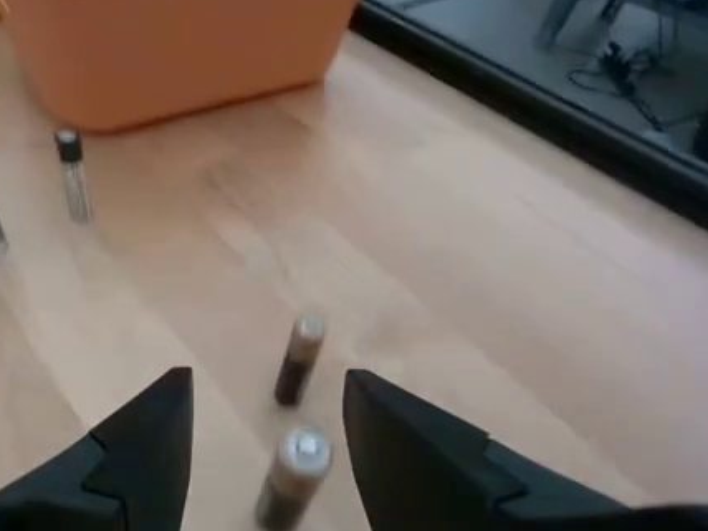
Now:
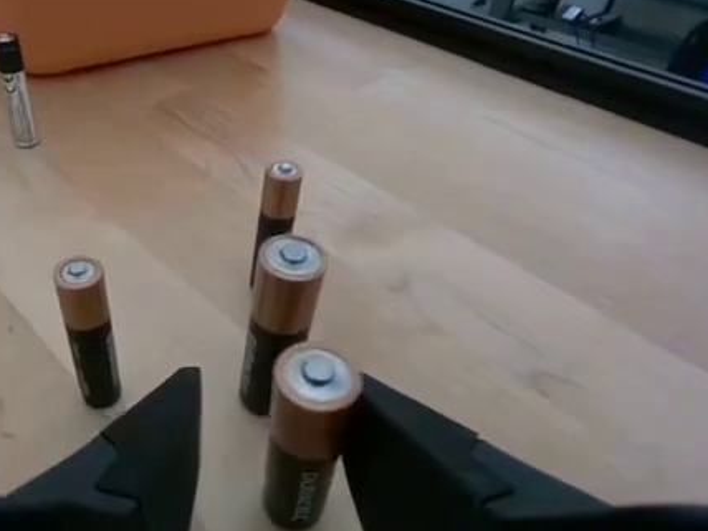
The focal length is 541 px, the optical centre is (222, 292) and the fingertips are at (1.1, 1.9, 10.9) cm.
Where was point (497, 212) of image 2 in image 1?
[512, 320]
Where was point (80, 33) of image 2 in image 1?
[135, 98]
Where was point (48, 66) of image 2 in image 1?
[104, 126]
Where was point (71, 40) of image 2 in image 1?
[127, 104]
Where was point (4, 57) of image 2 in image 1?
[65, 150]
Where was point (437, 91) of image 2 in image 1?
[474, 162]
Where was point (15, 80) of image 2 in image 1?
[74, 169]
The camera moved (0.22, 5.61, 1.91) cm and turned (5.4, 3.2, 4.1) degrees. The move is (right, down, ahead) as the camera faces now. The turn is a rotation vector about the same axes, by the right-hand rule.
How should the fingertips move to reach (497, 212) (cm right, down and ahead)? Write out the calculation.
Match in image 1: (512, 320)
Lens distortion: small
Without the rotation = (512, 320) rotated by (-5.4, -3.2, -4.1) degrees = (479, 351)
Disparity in y = 351 - 212 = 139 px
Pixels from centre = 351 - 292 = 59 px
Depth = (focal length * move down - pixels from centre * move ahead) / disparity = (541 * 5.61 - 59 * 1.91) / 139 = (3035.01 - 112.69) / 139 = 2922.32 / 139 = 21.0 cm
Right of the camera = (x - centre x) * depth / focal length = (497 - 222) * 21.0 / 541 = 10.7 cm
Down from the camera = (y - centre y) * depth / focal length = (212 - 292) * 21.0 / 541 = -3.1 cm
Offset = (right, down, depth) - fingertips = (10.7, -3.1, 21.0) - (1.1, 1.9, 10.9) = (9.6, -5.0, 10.1) cm
If I closed now, would that point be between the fingertips? no
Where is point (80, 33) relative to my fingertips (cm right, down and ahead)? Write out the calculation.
Match in image 1: (135, 98)
Lens distortion: small
Without the rotation = (135, 98) rotated by (-5.4, -3.2, -4.1) degrees = (95, 160)
Disparity in y = 160 - 33 = 127 px
Pixels from centre = 160 - 292 = -132 px
Depth = (focal length * move down - pixels from centre * move ahead) / disparity = (541 * 5.61 - (-132) * 1.91) / 127 = (3035.01 - (-252.12)) / 127 = 3287.13 / 127 = 25.9 cm
Right of the camera = (x - centre x) * depth / focal length = (80 - 222) * 25.9 / 541 = -6.8 cm
Down from the camera = (y - centre y) * depth / focal length = (33 - 292) * 25.9 / 541 = -12.4 cm
Offset = (right, down, depth) - fingertips = (-6.8, -12.4, 25.9) - (1.1, 1.9, 10.9) = (-7.9, -14.3, 15.0) cm
If I closed now, would that point be between the fingertips? no
